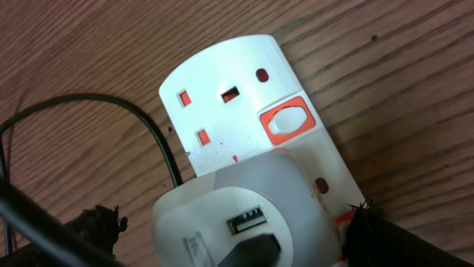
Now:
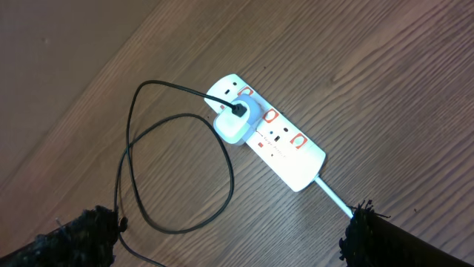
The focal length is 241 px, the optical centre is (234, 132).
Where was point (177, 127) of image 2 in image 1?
[99, 125]
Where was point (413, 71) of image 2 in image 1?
out of view
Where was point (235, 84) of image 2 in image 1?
[263, 76]
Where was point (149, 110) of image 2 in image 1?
[50, 58]
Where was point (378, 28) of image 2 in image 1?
out of view
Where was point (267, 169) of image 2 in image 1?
out of view
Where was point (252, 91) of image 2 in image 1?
[311, 121]
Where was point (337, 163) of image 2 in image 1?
out of view
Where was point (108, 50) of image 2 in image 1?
out of view
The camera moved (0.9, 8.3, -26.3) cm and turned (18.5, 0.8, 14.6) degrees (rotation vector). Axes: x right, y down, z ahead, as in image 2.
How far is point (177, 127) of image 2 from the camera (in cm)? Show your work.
In image 1: (99, 125)
Lens distortion: small
With the camera's turn undone = (99, 125) rotated by (-18.5, -0.8, -14.6) degrees = (98, 243)
Disparity in y = 243 - 127 = 116 px
Pixels from centre = 243 - 132 = 111 px
Depth = (focal length * move down - pixels from centre * move ahead) / disparity = (241 * 8.3 - 111 * (-26.3)) / 116 = (2000.3 - (-2919.3)) / 116 = 4919.6 / 116 = 42.4 cm
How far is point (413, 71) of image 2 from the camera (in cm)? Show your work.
In image 1: out of view, so can't triangulate
Depth ≈ 31.7 cm
